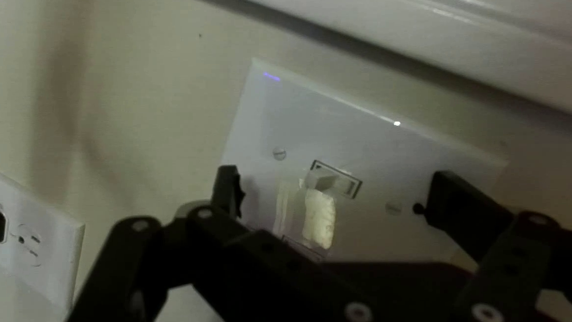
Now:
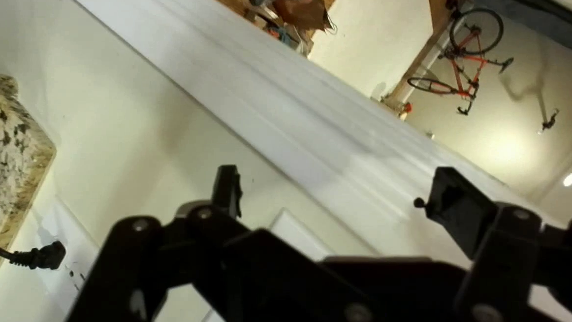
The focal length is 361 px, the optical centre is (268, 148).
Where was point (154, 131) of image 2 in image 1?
[51, 22]
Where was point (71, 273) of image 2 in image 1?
[20, 239]
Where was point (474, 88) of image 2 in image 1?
out of view
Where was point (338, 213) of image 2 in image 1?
[330, 28]
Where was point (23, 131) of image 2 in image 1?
out of view
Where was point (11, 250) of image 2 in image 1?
out of view
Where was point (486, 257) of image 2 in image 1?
on the gripper
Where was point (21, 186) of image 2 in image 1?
out of view
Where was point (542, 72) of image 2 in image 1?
out of view
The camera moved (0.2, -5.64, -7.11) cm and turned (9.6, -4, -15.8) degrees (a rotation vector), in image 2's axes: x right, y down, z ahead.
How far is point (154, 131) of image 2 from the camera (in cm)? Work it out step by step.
Same point in image 1: (51, 22)
Lens distortion: small
With the camera's turn undone = (51, 22) rotated by (-9.6, 4, 15.8) degrees = (124, 44)
Parallax in y = 44 − 131 = -87 px
Pixels from centre = 44 − 148 = -104 px
Depth = (focal length × move down − pixels from centre × move ahead) ÷ parallax = (361 × (-5.64) − (-104) × (-7.11)) ÷ (-87) = (-2036.04 − 739.44) ÷ (-87) = -2775.48 ÷ (-87) = 31.9 cm
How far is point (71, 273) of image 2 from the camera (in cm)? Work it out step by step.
Same point in image 1: (20, 239)
Lens distortion: small
With the camera's turn undone = (20, 239) rotated by (-9.6, 4, 15.8) degrees = (23, 231)
Parallax in x = 23 − 71 = -48 px
Pixels from centre = 23 − 268 = -245 px
Depth = (focal length × move right − pixels from centre × move ahead) ÷ parallax = (361 × 0.2 − (-245) × (-7.11)) ÷ (-48) = (72.2 − 1741.95) ÷ (-48) = -1669.75 ÷ (-48) = 34.8 cm
